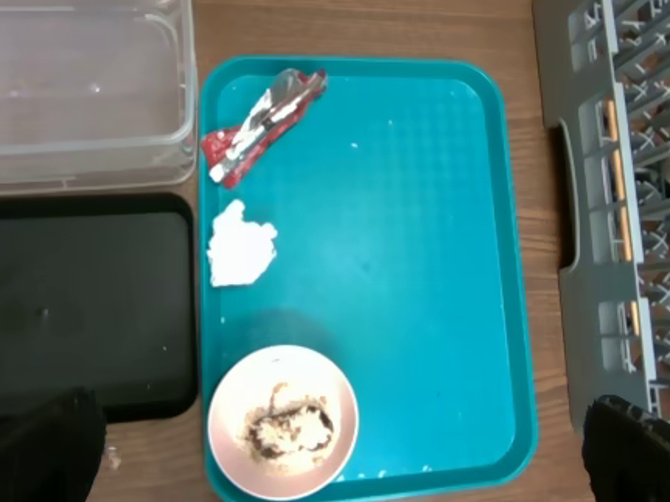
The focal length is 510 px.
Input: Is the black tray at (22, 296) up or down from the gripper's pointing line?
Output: down
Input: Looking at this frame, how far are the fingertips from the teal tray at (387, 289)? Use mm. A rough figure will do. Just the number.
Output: 391
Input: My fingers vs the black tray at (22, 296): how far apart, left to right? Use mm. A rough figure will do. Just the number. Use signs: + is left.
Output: 278
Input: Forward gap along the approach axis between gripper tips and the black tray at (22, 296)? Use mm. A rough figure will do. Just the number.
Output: 292
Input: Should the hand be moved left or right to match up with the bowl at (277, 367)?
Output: left
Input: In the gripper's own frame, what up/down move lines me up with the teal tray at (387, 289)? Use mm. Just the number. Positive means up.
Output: -187
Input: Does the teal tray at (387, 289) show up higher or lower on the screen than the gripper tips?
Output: higher
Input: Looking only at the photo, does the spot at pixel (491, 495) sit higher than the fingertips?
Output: no
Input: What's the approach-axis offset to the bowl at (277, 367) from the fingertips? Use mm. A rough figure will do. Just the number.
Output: 268
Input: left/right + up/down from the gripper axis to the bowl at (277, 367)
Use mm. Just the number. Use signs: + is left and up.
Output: [59, -219]
